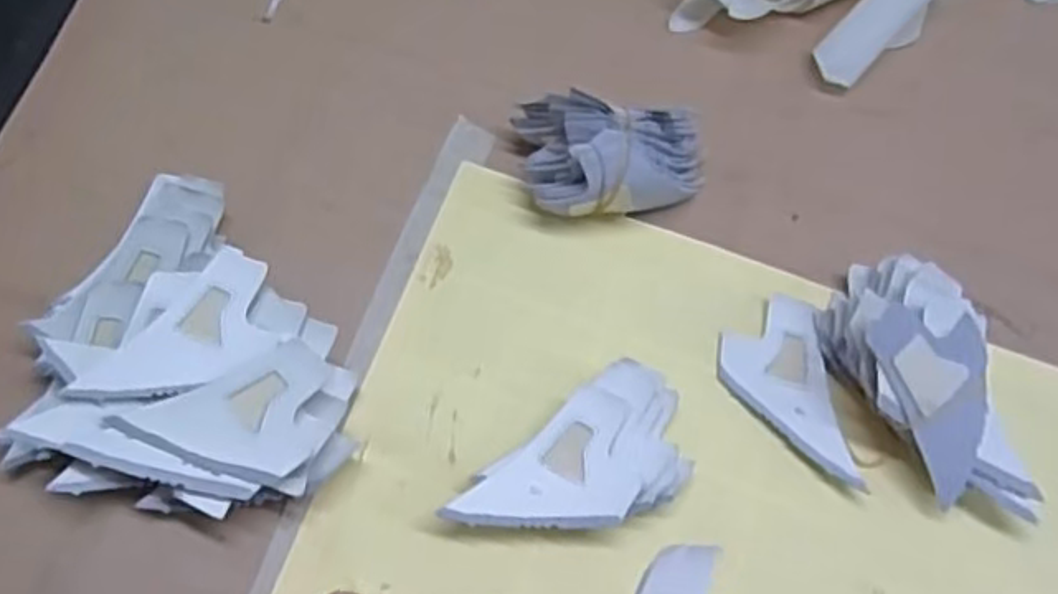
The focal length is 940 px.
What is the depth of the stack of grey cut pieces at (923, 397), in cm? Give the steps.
Edges: (848, 271), (1039, 515)
Real size ≈ 13.5 cm
Size in the image = sqrt((1039 - 848)^2 + (515 - 271)^2) = 310 px
Distance = focal length * real size / size in the image = 940 * 13.5 / 310 = 40.9 cm
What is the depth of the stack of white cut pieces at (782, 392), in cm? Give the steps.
Edges: (790, 297), (847, 487)
Real size ≈ 9.0 cm
Size in the image = sqrt((847 - 790)^2 + (487 - 297)^2) = 198 px
Distance = focal length * real size / size in the image = 940 * 9.0 / 198 = 42.7 cm
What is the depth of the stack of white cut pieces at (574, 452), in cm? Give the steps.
Edges: (470, 526), (655, 370)
Real size ≈ 10.3 cm
Size in the image = sqrt((655 - 470)^2 + (526 - 370)^2) = 242 px
Distance = focal length * real size / size in the image = 940 * 10.3 / 242 = 40.0 cm
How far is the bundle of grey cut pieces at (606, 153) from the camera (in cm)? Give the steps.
Edges: (516, 137), (698, 137)
Real size ≈ 8.9 cm
Size in the image = 698 - 516 = 182 px
Distance = focal length * real size / size in the image = 940 * 8.9 / 182 = 46.0 cm
